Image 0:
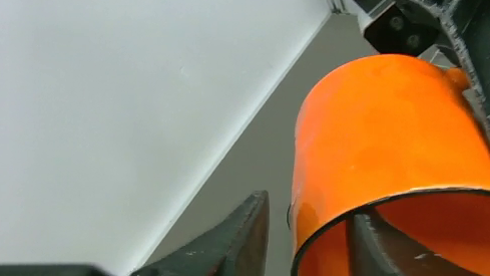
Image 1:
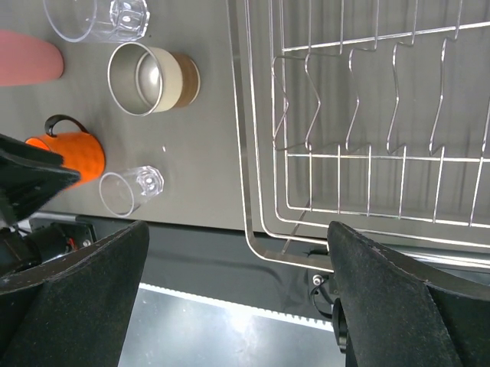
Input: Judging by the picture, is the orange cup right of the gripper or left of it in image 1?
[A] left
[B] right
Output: [A] left
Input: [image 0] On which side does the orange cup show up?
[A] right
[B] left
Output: [A] right
